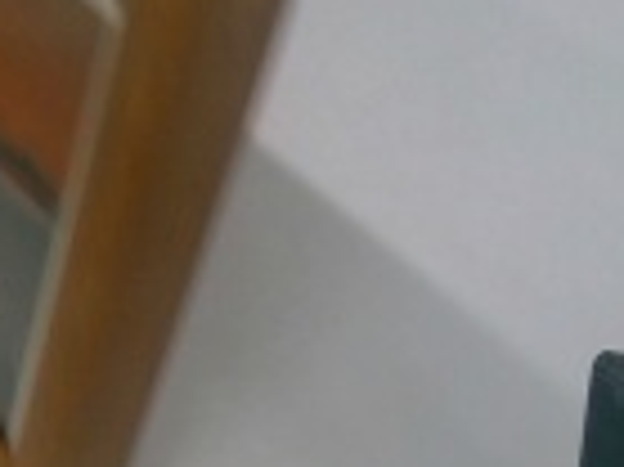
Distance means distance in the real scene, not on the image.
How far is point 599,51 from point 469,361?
113 millimetres

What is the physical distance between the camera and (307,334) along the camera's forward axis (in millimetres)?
225

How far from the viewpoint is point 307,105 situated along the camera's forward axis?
0.897ft

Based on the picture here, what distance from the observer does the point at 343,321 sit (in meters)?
0.23

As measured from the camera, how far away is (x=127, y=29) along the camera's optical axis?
14.0cm

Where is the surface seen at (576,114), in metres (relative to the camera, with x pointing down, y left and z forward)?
(-0.030, -0.068, 0.274)

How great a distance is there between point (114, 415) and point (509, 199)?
12.2cm

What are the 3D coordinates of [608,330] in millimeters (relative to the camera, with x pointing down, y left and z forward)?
(22, -66, 229)

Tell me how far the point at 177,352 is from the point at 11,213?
0.07m

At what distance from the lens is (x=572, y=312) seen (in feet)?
0.76

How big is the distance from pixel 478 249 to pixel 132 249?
0.11 metres

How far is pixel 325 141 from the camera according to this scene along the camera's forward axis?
0.26 meters

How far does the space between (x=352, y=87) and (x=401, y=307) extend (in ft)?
0.24

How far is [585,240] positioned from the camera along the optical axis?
24.6 centimetres

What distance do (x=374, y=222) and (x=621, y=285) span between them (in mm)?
59

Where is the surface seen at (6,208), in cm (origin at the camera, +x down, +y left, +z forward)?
(-0.4, 5.3, 16.6)

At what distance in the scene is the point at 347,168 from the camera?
258 mm

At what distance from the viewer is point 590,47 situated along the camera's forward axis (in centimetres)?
29.2
